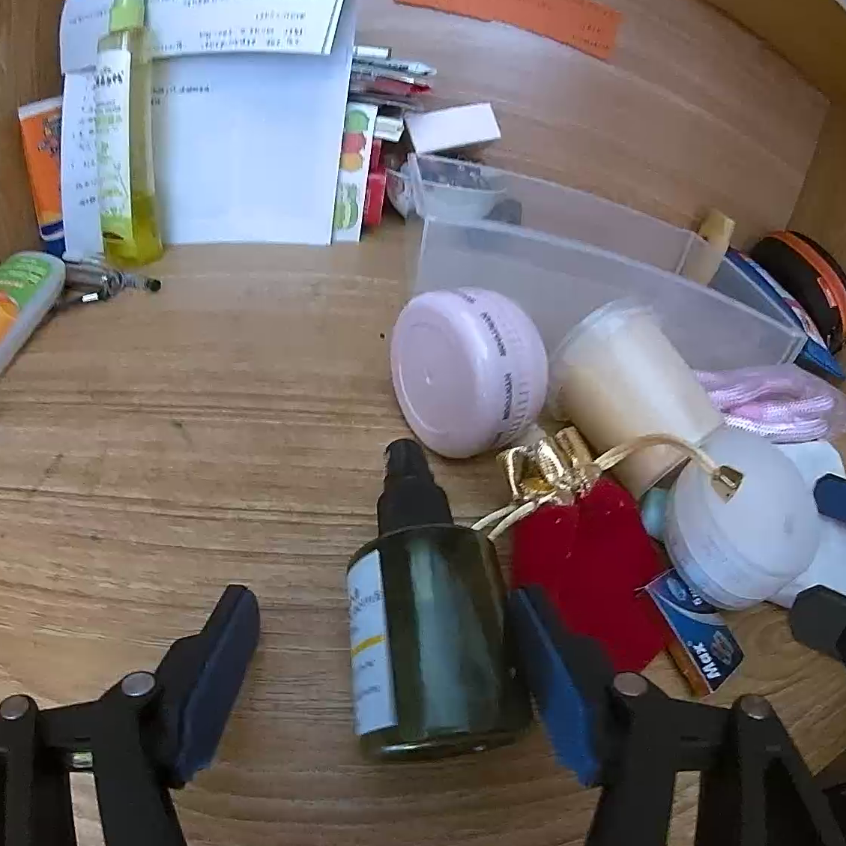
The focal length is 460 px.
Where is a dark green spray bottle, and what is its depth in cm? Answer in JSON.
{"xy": [437, 685], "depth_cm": 8.9}
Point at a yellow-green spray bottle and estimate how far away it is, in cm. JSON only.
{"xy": [130, 222], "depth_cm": 23.6}
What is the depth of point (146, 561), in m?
0.13
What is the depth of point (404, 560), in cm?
10.7
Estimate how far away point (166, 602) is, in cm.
12.7
